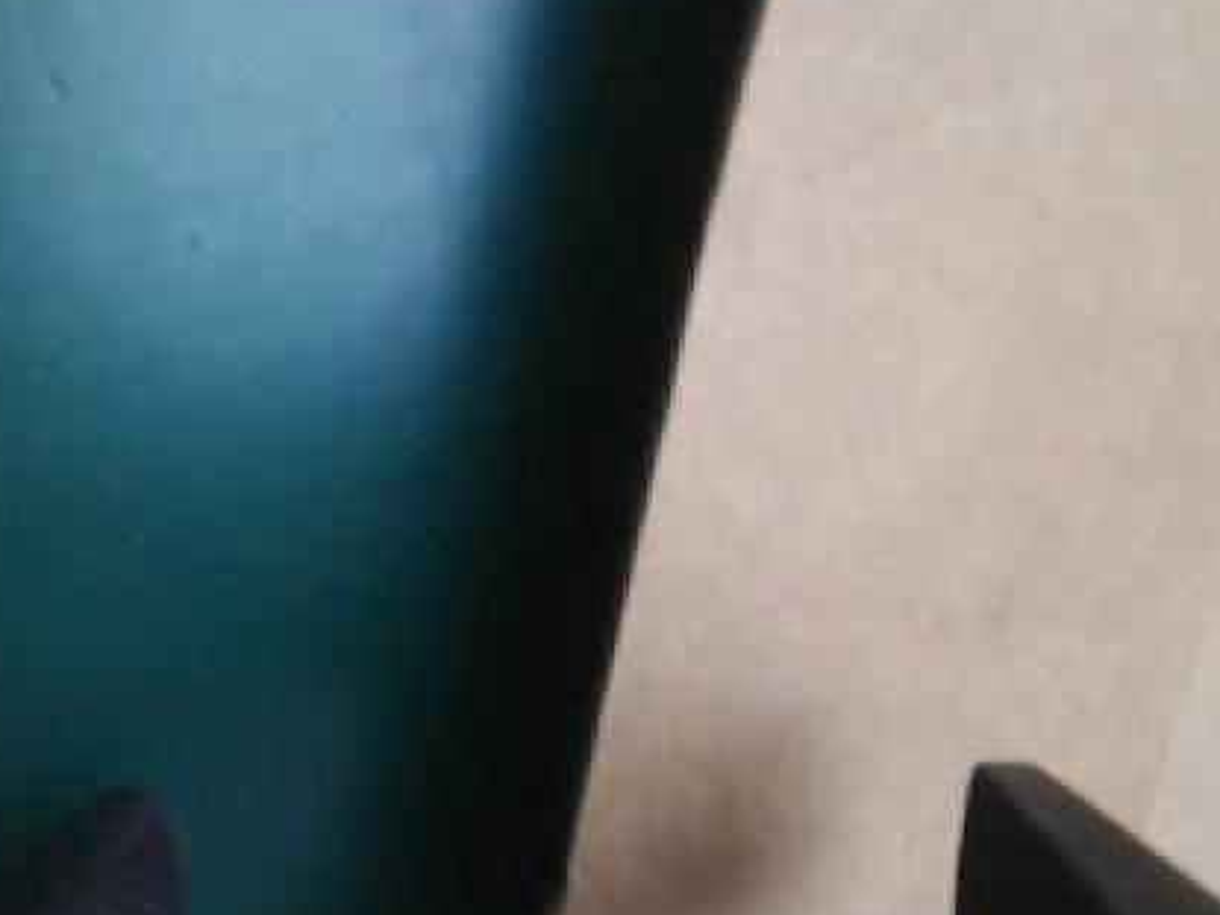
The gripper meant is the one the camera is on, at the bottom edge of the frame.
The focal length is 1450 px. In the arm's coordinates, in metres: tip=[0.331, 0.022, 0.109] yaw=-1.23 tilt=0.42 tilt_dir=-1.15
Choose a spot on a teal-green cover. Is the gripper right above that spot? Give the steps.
Teal-green cover: pixel (69, 313)
Where the gripper would land: (453, 734)
Gap right in the image ≈ -0.031 m
Gap up in the image ≈ 0.045 m
Image right, in the arm's axes = (cos(yaw), sin(yaw)) = (cos(-1.23), sin(-1.23)) = (0.334, -0.942)
Image up, in the arm's axes = (-sin(yaw), cos(yaw)) = (0.942, 0.334)
Move = gap right * image right + gap up * image up = -0.031 * (0.334, -0.942) + 0.045 * (0.942, 0.334) = (0.032, 0.044) m
Goal = tip + move = (0.331, 0.022) + (0.032, 0.044) = (0.363, 0.066) m
Length of the move = sqrt(0.032^2 + 0.044^2) = 0.054 m
Lined up (within 0.02 m)? 0.054 >= 0.02, so no
